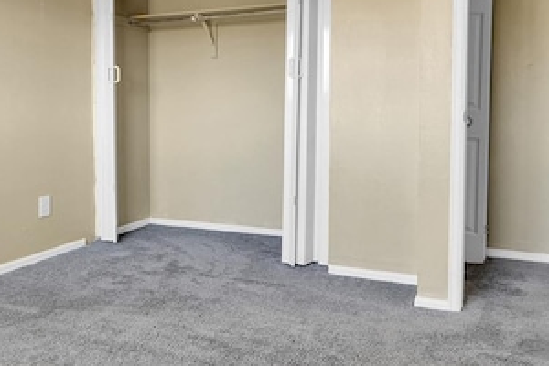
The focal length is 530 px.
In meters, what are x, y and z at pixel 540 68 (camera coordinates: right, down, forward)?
(1.71, -0.75, 3.35)

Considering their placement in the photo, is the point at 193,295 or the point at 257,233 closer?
the point at 193,295

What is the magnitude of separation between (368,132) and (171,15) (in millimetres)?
1829

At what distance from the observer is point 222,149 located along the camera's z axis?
4246 millimetres

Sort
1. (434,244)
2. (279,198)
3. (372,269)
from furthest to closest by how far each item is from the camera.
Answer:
(279,198) > (372,269) > (434,244)

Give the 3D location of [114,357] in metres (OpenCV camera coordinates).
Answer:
(-0.61, 0.65, 2.06)

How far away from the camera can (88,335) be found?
2.25m

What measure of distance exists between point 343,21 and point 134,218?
2381 mm

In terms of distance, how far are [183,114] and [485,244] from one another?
2.49 metres

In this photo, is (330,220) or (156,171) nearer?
(330,220)

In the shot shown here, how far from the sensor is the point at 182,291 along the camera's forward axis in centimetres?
282

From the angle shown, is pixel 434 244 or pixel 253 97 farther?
pixel 253 97

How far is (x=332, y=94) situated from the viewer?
10.1 ft

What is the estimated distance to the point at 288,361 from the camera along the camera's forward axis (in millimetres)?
2051

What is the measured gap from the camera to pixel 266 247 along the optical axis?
3754mm

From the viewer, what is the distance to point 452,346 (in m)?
2.19

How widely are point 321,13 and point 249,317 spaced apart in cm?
186

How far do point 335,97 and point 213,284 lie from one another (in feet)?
4.18

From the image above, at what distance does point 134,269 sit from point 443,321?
1.77 metres

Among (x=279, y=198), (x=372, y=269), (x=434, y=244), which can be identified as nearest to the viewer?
(x=434, y=244)

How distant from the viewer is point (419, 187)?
2.54 meters

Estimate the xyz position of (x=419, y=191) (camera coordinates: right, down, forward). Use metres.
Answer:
(0.70, 0.03, 2.55)

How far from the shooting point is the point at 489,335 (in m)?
2.30
